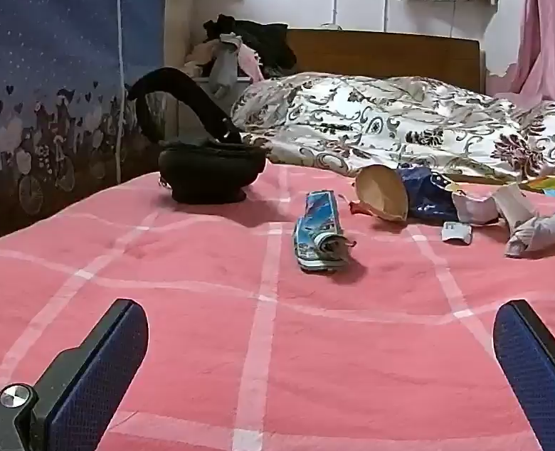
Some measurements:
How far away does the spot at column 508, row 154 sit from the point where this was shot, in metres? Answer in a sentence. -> I'd say 0.96 meters.
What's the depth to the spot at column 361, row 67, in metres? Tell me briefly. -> About 2.63 meters from the camera.
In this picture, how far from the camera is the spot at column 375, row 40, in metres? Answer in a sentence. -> I'd estimate 2.59 meters.
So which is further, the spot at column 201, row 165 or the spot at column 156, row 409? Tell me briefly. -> Looks like the spot at column 201, row 165.
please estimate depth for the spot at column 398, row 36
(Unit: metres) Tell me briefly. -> Roughly 2.58 meters.
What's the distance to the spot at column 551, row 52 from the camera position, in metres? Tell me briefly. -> About 1.55 meters from the camera.
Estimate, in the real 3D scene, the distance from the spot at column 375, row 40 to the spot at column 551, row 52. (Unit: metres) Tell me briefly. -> Around 1.27 meters.
